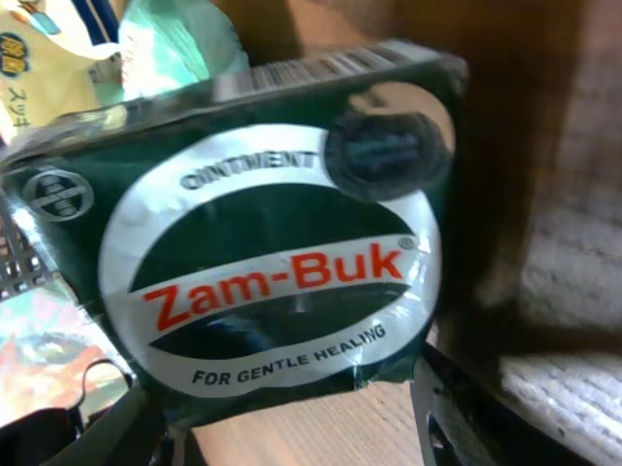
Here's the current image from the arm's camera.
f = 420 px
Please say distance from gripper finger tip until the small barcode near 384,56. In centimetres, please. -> approximately 7.0 cm
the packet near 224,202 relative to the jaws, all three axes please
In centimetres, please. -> left 0.9 cm, up 4.9 cm and back 1.4 cm
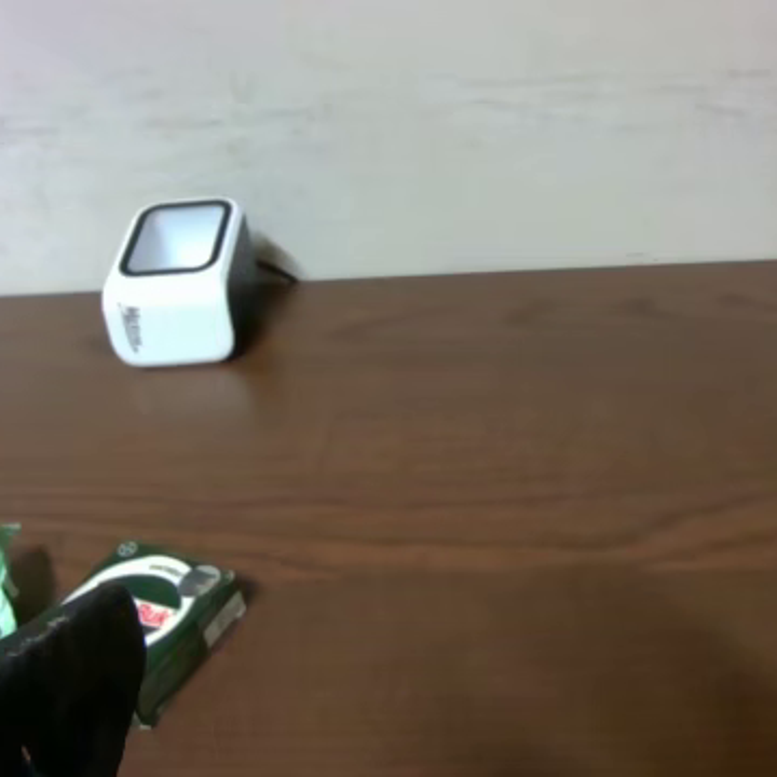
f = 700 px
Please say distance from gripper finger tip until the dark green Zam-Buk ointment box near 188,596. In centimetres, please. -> approximately 22.9 cm
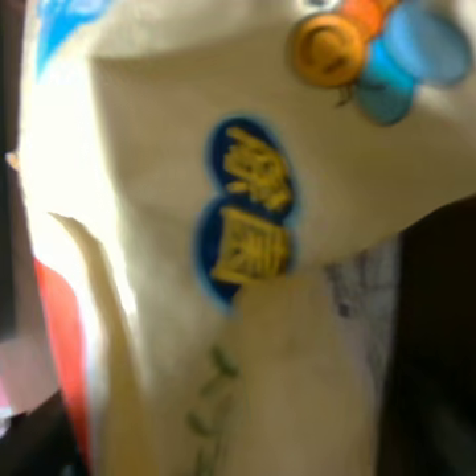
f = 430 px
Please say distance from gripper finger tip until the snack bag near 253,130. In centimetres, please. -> approximately 5.7 cm
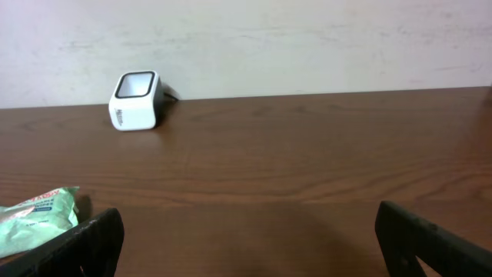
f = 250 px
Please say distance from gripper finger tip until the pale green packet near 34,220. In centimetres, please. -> approximately 29.7 cm
